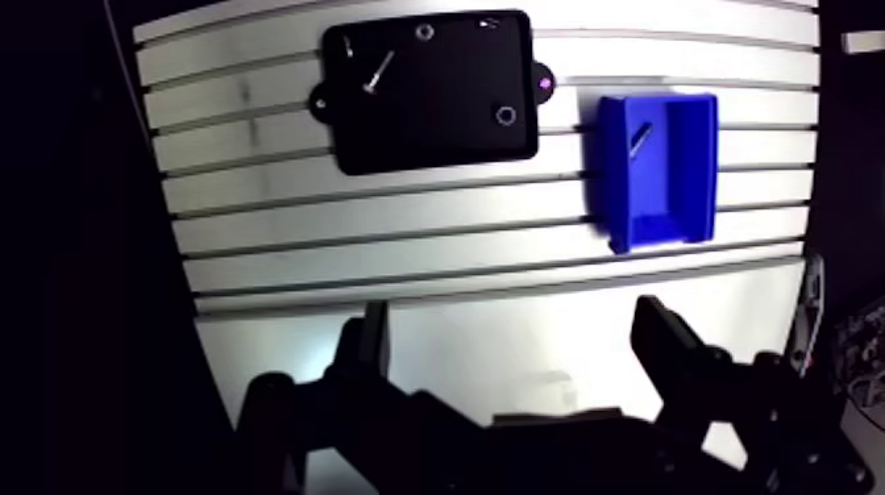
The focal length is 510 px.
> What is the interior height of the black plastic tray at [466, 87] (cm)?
1cm
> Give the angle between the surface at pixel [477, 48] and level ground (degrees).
1°
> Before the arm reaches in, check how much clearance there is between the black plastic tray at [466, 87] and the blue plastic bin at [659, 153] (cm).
5cm
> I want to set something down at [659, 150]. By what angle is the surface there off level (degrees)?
1°
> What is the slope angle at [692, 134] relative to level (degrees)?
84°
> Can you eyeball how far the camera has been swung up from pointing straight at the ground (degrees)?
21°
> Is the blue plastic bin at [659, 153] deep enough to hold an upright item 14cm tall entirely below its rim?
no
